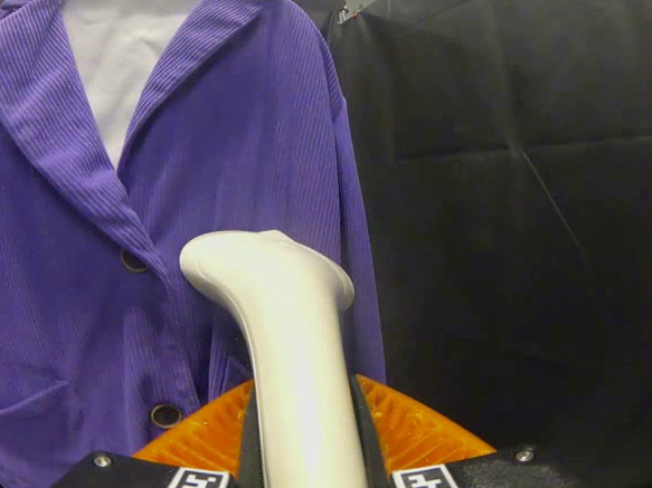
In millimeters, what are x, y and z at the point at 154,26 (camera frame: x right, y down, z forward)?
(-125, -182, 201)

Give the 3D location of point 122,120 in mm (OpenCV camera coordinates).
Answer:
(-129, -89, 194)

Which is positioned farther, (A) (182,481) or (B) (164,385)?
(B) (164,385)

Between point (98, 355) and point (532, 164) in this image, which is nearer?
point (98, 355)

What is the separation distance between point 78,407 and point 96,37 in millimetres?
299

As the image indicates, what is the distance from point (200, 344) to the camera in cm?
21.1

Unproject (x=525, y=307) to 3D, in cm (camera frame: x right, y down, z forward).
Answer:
(31.5, 12.0, 51.4)

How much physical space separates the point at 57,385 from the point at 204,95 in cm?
24.2

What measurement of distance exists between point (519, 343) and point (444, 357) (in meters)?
0.167

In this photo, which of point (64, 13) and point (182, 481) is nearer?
point (182, 481)

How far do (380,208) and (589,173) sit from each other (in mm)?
469

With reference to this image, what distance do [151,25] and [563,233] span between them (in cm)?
56.7

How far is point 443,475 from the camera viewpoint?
66 millimetres

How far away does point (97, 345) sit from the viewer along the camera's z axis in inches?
7.39

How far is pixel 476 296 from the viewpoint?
1.936ft

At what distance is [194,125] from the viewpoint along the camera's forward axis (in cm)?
20.6

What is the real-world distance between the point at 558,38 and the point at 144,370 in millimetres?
716

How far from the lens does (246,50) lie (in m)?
0.215

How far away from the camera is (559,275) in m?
0.463

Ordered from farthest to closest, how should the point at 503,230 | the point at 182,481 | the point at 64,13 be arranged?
1. the point at 503,230
2. the point at 64,13
3. the point at 182,481

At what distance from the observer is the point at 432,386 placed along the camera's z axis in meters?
0.670

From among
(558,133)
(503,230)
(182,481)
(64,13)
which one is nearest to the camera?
(182,481)

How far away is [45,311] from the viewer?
6.86 inches
